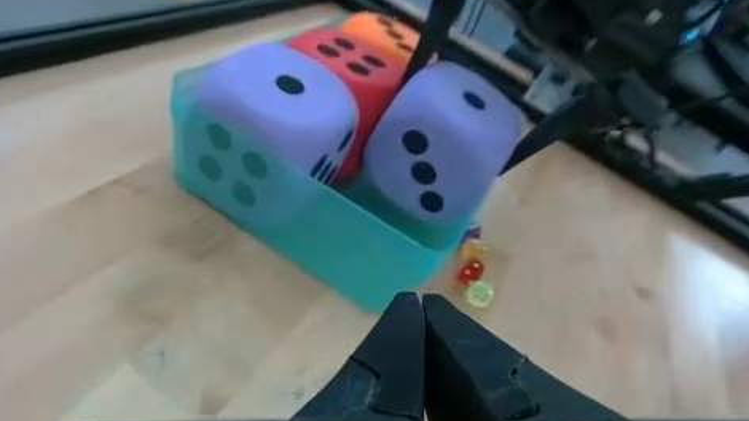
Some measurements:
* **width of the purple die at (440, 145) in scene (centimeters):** 7
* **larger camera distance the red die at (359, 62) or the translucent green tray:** red die
